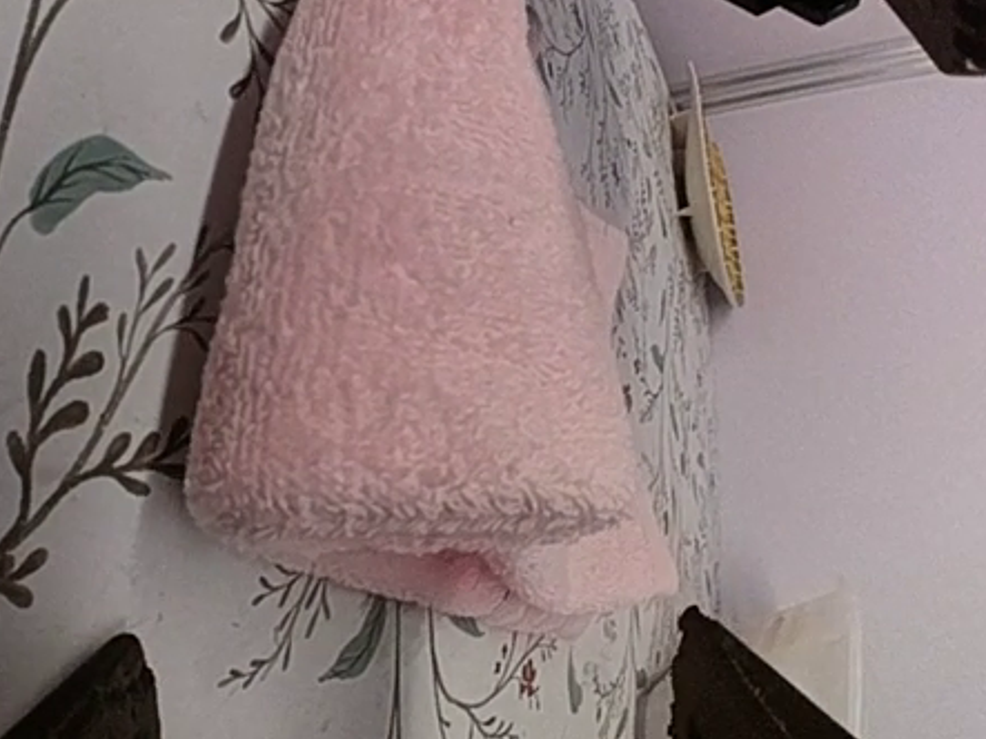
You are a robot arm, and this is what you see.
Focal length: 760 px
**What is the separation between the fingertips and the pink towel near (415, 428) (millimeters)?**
Estimated at 35 millimeters.

